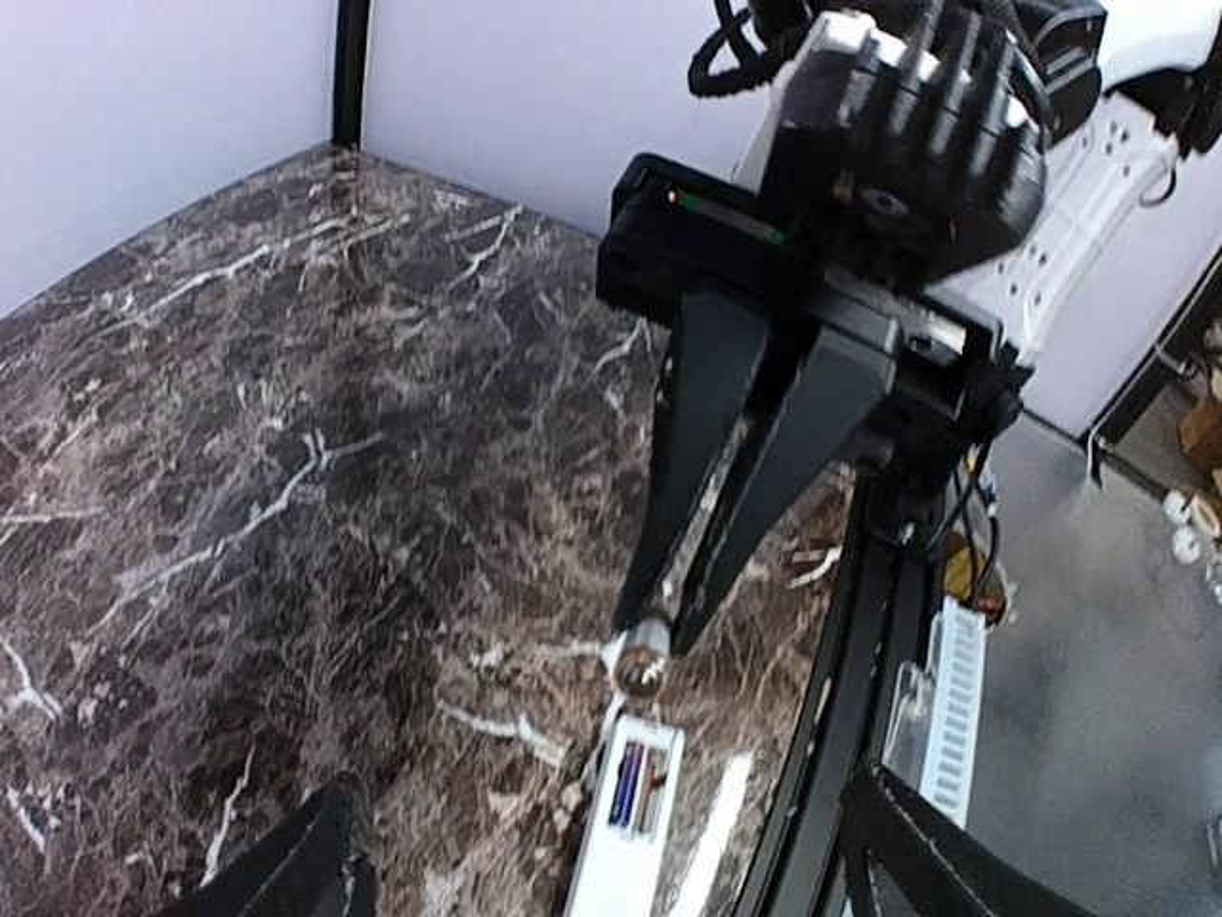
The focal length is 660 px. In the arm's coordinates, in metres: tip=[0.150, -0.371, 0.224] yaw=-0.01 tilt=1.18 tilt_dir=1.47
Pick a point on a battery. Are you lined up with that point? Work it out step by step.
Battery: at (644, 663)
Spot straight below the gripper: (505, 905)
Error right in the image ~ 0.013 m
Error up in the image ~ 0.037 m
Image right, in the arm's axes = (cos(yaw), sin(yaw)) = (cos(-0.01), sin(-0.01)) = (1.000, -0.010)
Image up, in the arm's axes = (-sin(yaw), cos(yaw)) = (0.010, 1.000)
Move = error right * image right + error up * image up = 0.013 * (1.000, -0.010) + 0.037 * (0.010, 1.000) = (0.013, 0.037) m
Goal = tip + move = (0.150, -0.371) + (0.013, 0.037) = (0.163, -0.334) m
Length of the move = sqrt(0.013**2 + 0.037**2) = 0.039 m
Lined up (within 0.02 m)? 0.039 >= 0.02, so no
